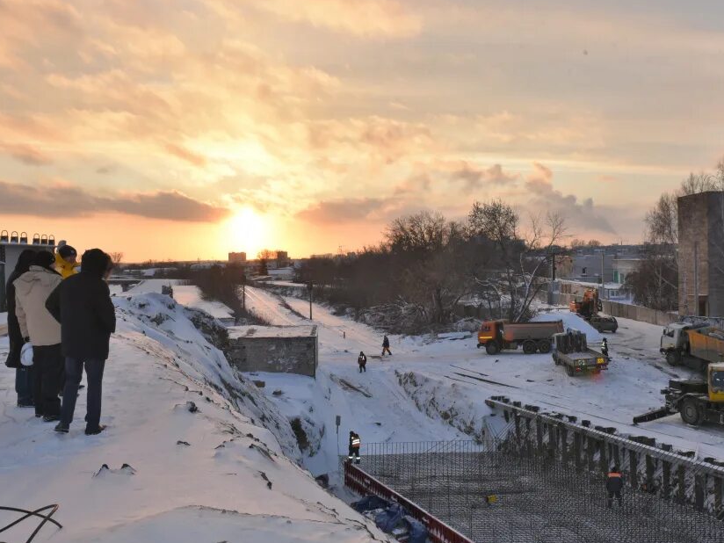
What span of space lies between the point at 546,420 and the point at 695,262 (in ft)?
94.9

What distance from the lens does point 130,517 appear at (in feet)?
15.5

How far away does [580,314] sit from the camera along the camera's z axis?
47.1 meters

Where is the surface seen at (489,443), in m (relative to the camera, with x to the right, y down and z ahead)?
(4.97, 6.67, 24.51)

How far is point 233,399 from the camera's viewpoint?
52.8 ft

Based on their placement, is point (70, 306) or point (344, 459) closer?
point (70, 306)

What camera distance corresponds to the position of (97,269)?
6.75 meters

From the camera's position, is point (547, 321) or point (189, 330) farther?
point (547, 321)

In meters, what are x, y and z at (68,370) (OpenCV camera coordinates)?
(-3.07, 1.04, 6.75)

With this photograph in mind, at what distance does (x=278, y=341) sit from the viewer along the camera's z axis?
29.7 metres

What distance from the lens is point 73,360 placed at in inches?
265

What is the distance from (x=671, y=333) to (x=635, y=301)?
37.8 m

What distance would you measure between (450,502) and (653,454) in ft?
19.5

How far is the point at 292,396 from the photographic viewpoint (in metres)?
24.9

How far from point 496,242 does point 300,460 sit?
41.1 metres

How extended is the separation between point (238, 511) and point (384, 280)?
2942 inches

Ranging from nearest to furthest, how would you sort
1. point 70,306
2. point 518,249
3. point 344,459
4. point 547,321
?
point 70,306 → point 344,459 → point 547,321 → point 518,249

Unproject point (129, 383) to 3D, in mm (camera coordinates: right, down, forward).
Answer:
(-3863, 1870, 10715)

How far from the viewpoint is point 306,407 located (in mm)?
23946

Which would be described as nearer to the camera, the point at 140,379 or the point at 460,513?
the point at 140,379

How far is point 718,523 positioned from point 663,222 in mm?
53719

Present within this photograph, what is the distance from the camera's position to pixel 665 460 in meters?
17.3

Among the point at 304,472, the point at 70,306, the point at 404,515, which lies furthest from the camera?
the point at 404,515
